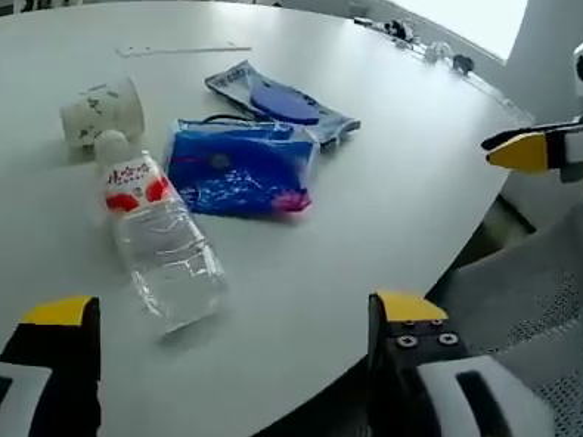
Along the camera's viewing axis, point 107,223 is 22 centimetres out.
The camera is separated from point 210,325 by 20 centimetres.
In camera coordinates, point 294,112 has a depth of 41 centimetres.
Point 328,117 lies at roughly 44 centimetres from the camera.
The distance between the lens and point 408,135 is 50 centimetres.
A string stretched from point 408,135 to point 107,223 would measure 47 centimetres.
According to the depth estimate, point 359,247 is 29 centimetres from the camera.
